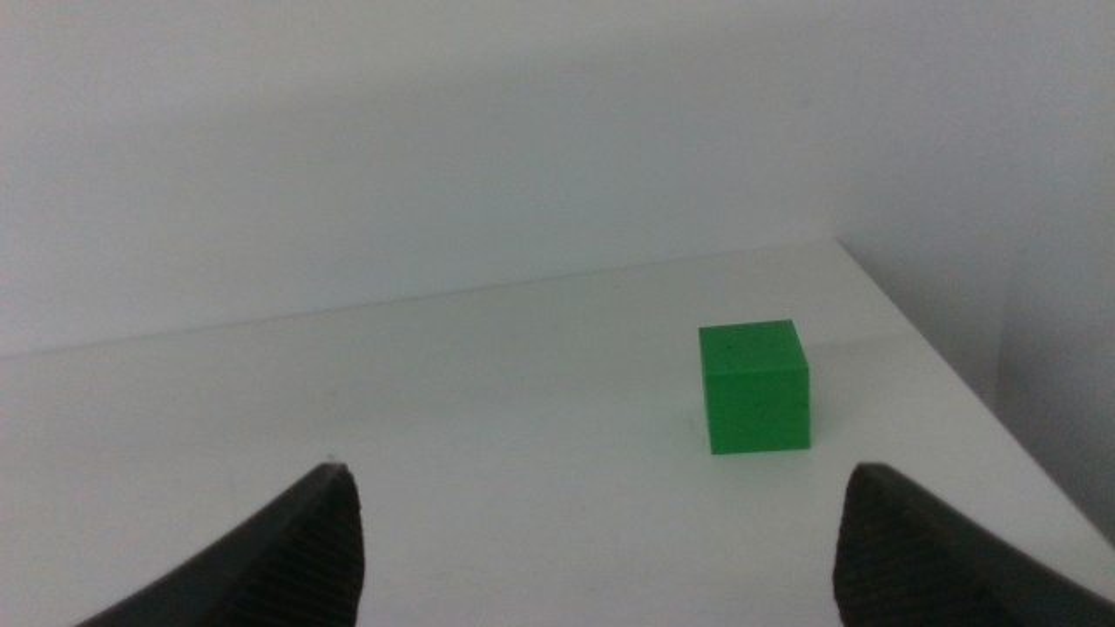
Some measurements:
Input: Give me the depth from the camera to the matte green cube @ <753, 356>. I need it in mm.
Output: 395 mm from the camera.
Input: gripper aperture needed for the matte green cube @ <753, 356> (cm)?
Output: I'd say 4.9 cm.
